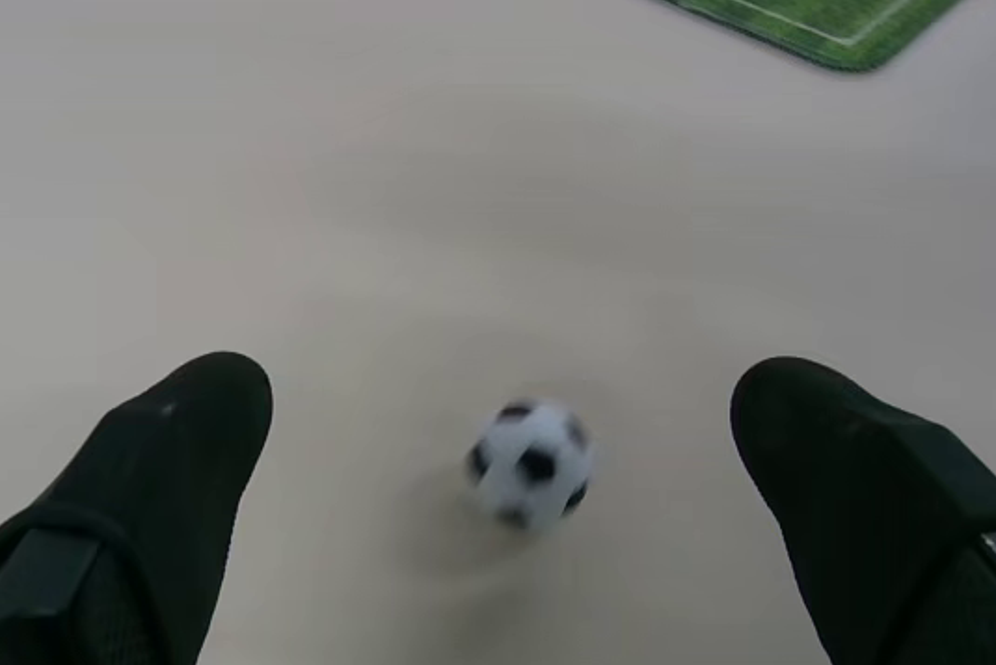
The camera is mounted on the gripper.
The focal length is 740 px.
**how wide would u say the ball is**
2.0 centimetres

